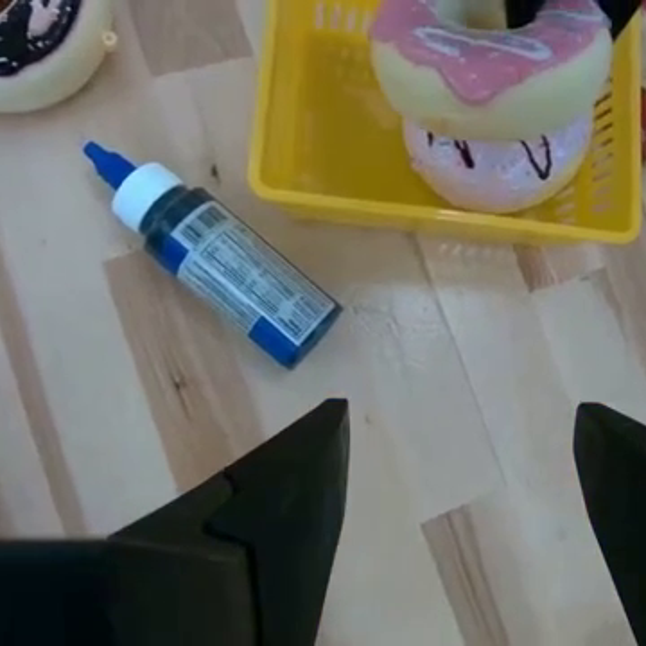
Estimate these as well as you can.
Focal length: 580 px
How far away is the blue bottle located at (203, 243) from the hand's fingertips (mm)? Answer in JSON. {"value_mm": 150}
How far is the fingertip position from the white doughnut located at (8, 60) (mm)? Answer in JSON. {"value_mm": 229}
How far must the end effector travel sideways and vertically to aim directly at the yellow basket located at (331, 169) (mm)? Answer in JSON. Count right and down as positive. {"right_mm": -47, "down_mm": -28}
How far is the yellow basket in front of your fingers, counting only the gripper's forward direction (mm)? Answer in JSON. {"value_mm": 180}
